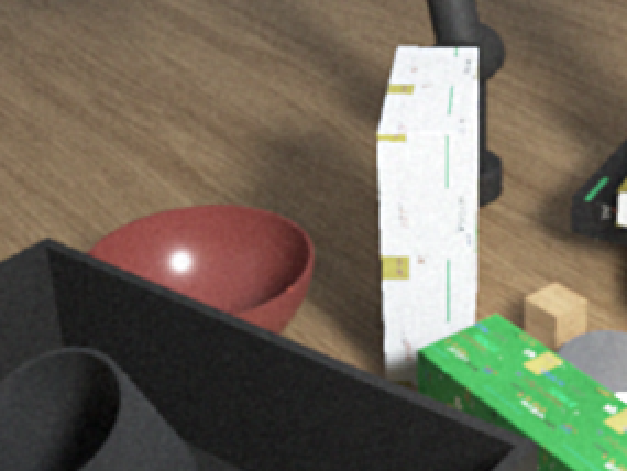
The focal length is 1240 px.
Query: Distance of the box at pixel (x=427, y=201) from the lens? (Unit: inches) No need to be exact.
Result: 33 inches
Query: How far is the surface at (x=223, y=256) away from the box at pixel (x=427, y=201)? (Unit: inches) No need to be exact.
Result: 10 inches
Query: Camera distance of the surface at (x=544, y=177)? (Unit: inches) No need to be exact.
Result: 47 inches
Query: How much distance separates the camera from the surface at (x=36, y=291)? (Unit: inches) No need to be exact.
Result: 35 inches
